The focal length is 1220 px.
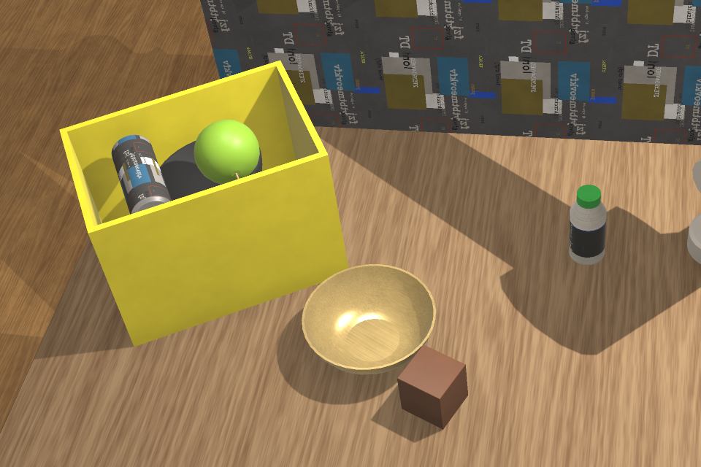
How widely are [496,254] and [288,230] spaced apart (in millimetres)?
288

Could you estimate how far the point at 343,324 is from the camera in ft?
5.168

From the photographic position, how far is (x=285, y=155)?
5.648ft

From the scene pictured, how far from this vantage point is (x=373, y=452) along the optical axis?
56.96 inches

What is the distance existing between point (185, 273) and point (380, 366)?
0.909ft

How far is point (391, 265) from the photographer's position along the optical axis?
5.388 feet

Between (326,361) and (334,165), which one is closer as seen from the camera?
(326,361)

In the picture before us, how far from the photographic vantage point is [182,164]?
1.630 meters

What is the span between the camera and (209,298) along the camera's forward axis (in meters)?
1.585

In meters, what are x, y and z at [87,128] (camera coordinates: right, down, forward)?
(-0.338, -0.136, 1.575)

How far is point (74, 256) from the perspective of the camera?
116.34 inches

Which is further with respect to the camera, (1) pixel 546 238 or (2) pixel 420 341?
(1) pixel 546 238

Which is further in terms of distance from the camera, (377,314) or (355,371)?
(377,314)

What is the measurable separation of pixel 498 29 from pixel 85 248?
0.801m

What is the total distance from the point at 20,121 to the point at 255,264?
195.0cm

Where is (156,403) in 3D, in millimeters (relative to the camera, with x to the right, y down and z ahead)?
(-243, 213, 1532)

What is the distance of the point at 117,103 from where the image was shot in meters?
3.329
